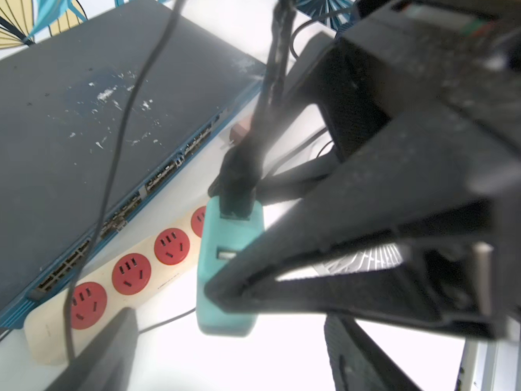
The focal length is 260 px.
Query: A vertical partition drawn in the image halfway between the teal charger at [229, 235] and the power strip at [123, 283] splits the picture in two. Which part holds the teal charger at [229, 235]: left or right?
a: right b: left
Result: a
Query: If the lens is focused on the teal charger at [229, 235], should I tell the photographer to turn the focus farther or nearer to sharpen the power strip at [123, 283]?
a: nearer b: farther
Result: b
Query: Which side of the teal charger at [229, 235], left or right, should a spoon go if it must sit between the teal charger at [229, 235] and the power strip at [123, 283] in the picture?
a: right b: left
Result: b
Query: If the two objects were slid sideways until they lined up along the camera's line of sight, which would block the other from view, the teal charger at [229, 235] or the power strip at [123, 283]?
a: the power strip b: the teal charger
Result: b
